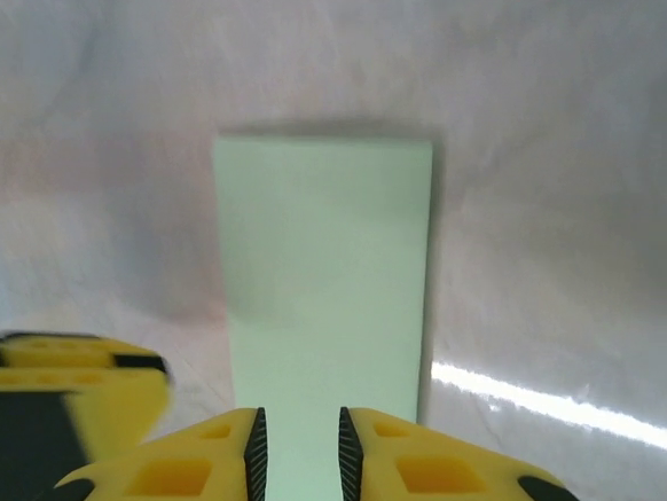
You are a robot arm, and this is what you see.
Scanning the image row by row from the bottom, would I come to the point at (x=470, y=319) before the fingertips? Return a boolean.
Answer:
False
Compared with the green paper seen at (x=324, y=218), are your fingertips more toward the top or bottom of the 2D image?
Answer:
Bottom
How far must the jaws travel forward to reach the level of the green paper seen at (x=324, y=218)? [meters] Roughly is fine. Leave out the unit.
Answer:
0.08
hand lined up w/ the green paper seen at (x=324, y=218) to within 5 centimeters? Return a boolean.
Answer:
True
